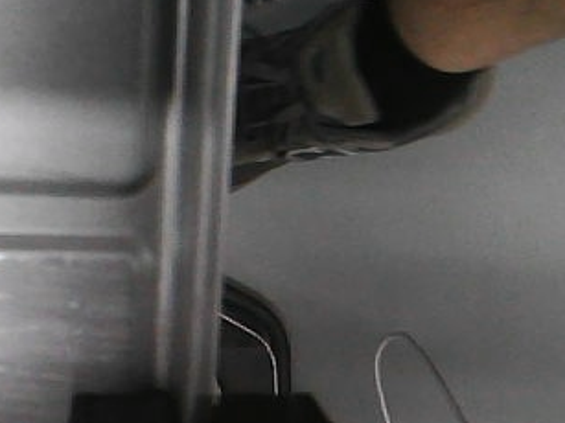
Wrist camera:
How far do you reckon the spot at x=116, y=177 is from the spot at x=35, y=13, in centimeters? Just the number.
2.2
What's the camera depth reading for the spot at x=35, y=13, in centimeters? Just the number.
9.8
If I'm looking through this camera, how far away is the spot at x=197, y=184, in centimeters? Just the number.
11.6
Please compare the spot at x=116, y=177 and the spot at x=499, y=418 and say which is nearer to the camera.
spot at x=116, y=177
